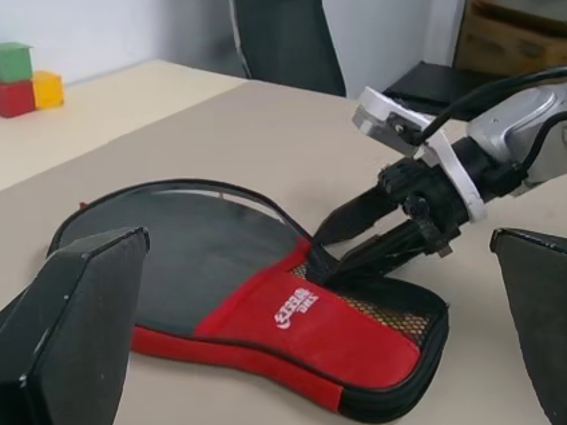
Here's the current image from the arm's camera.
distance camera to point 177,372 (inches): 11.1
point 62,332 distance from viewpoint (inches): 2.5
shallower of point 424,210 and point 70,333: point 70,333
